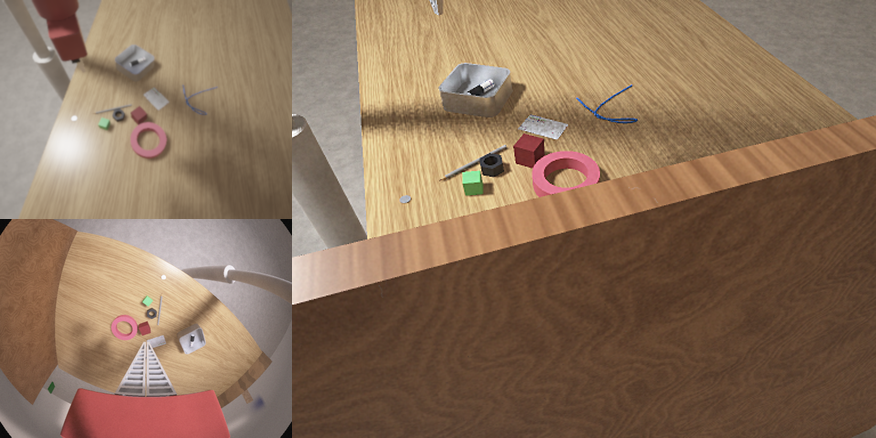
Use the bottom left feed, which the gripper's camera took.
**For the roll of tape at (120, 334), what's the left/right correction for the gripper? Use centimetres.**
left by 12.0

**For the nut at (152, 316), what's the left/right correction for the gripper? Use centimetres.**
right by 2.2

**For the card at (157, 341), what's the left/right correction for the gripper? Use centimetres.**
right by 5.1

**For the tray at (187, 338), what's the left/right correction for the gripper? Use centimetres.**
right by 20.4

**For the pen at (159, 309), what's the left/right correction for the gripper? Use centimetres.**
right by 5.5

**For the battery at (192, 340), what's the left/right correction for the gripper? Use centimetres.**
right by 22.7

